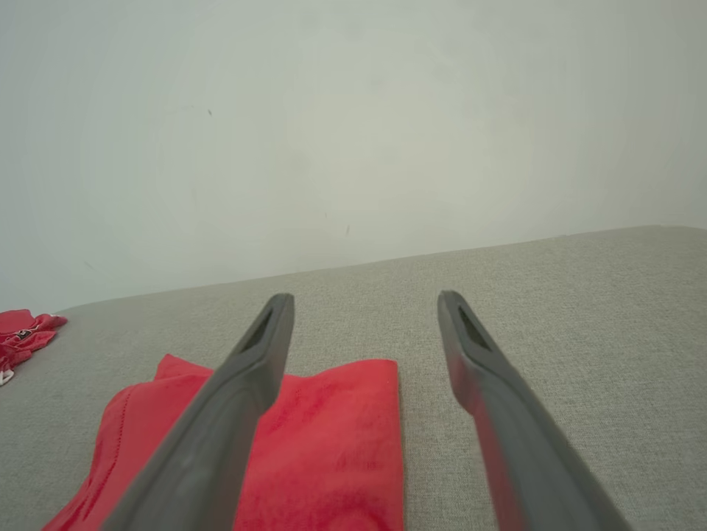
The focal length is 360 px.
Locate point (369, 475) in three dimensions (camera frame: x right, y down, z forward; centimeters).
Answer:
(0.8, 11.2, 18.3)

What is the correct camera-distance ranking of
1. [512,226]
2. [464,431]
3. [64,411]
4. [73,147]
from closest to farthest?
[464,431]
[64,411]
[512,226]
[73,147]

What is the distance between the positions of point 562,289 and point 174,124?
66.7 cm

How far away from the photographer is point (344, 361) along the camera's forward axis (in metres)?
0.297

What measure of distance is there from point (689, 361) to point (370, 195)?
19.96 inches

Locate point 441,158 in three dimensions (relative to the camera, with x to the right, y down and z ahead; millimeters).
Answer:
(147, -178, 602)

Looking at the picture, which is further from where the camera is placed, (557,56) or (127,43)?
(127,43)

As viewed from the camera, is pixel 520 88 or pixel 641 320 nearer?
pixel 641 320

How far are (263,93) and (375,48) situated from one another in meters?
0.194

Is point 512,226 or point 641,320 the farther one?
point 512,226

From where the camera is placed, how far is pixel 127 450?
0.772ft

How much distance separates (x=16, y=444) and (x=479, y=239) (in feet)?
2.124

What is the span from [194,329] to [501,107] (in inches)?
21.16

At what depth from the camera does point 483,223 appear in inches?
24.70

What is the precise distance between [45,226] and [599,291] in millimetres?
1004

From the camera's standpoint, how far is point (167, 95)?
647 millimetres

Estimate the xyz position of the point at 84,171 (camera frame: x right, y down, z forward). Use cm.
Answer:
(-51.7, -18.0, 72.8)

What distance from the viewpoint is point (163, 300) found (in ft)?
1.723

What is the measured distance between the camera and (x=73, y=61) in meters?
0.655

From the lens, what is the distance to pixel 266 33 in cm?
58.4

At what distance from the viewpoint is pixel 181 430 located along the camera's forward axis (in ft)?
0.215

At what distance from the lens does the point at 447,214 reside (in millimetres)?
635

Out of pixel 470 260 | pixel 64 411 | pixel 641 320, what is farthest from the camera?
pixel 470 260
